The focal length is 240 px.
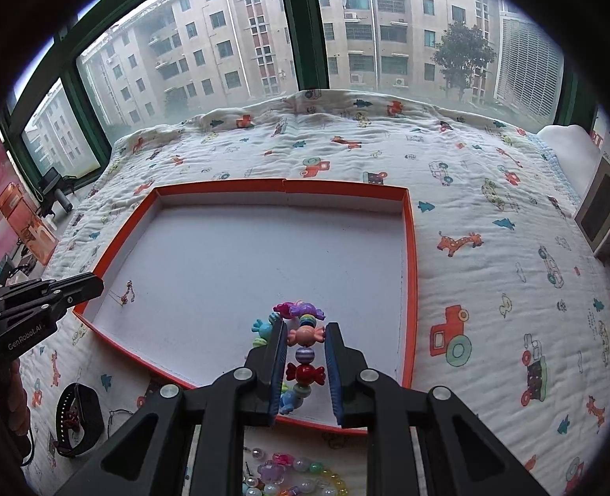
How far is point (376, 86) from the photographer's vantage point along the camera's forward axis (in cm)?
37.0

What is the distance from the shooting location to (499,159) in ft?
0.868

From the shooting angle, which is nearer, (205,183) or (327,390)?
(327,390)

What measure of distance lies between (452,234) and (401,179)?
0.300 feet

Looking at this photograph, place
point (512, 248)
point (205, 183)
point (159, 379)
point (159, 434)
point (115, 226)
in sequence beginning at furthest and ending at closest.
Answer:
point (115, 226) → point (205, 183) → point (512, 248) → point (159, 379) → point (159, 434)

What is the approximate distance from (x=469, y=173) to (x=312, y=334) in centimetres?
28.4

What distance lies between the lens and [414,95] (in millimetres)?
368

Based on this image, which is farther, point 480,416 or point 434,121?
point 434,121

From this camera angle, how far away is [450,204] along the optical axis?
21.9cm

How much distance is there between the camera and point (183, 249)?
226 mm

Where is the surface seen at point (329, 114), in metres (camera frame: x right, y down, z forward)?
(0.041, -0.226, 0.362)

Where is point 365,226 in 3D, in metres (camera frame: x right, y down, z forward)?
(0.055, -0.020, 0.212)

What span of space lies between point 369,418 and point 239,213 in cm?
22.5

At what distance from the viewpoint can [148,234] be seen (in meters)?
0.253

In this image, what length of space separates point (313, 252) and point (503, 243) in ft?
0.622

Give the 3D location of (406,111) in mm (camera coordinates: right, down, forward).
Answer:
(181, -248, 359)

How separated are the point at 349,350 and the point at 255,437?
0.089 m

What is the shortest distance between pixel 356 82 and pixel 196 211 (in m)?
0.365

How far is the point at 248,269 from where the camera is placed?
19.8cm

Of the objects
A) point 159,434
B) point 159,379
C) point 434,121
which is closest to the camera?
point 159,434

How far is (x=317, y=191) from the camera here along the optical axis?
225mm

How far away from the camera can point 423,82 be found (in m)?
0.343
